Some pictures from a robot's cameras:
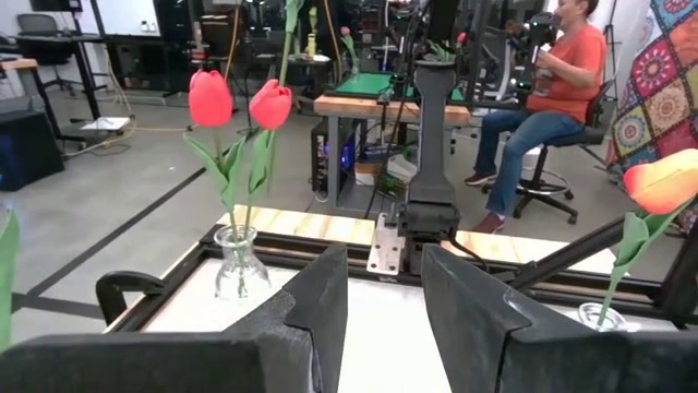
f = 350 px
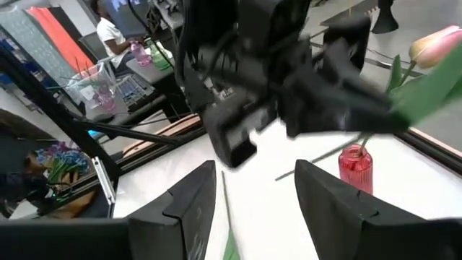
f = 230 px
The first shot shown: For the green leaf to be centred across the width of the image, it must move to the right.
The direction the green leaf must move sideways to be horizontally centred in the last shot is left.
